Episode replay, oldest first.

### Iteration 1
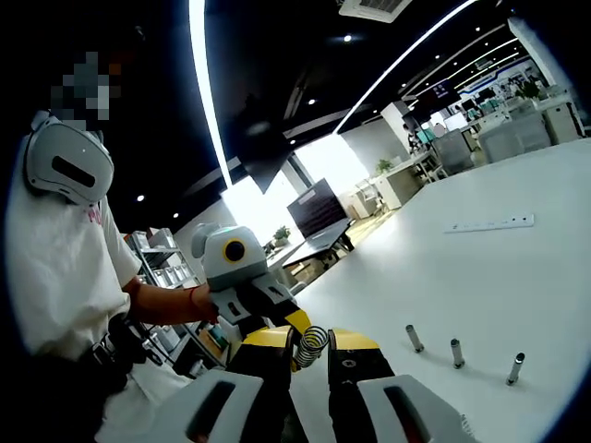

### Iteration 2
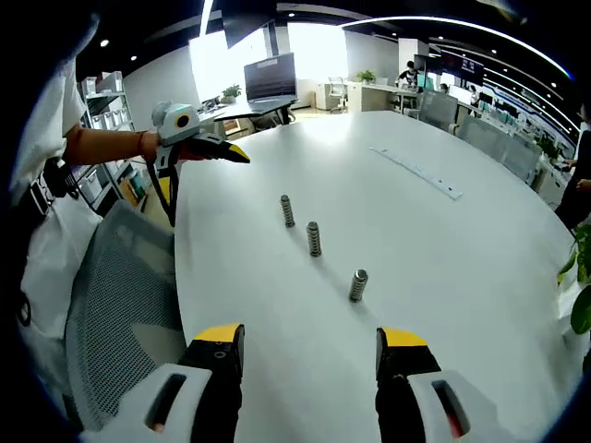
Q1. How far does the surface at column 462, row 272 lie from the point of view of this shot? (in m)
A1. 0.23 m

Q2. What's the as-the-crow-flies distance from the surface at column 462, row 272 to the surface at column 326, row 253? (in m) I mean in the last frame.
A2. 0.23 m

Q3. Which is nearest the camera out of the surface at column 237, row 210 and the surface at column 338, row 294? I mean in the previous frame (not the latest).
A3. The surface at column 338, row 294

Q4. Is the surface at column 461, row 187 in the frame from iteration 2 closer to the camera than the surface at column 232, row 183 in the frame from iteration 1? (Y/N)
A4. Y

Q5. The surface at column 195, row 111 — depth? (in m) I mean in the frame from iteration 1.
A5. 1.91 m

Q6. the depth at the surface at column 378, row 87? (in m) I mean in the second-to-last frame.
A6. 3.70 m

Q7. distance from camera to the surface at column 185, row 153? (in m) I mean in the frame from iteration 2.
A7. 0.30 m

